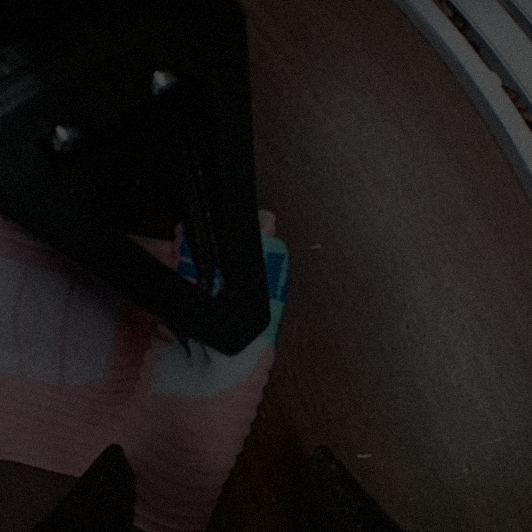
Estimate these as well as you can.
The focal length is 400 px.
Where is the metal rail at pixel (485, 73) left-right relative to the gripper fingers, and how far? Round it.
10 cm right
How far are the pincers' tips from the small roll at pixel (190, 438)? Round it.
approximately 1 cm
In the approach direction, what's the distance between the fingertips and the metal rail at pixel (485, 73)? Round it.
approximately 7 cm
